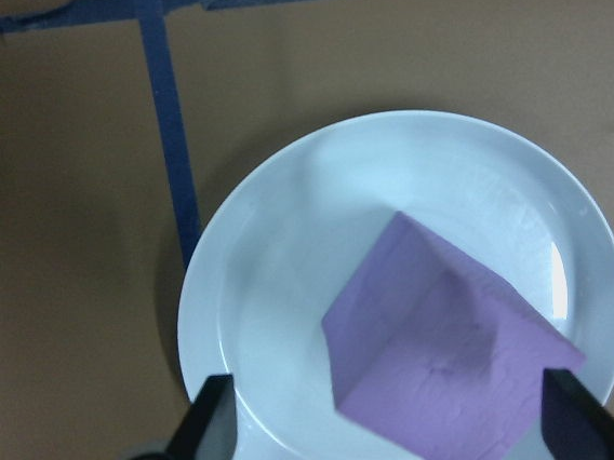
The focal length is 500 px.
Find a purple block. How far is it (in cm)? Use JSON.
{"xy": [440, 352], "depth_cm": 15.1}
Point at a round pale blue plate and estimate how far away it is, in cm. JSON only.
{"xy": [287, 239], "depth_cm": 21.1}
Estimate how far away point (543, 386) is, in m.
0.146
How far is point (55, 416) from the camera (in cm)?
22.5
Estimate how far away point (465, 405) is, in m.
0.154
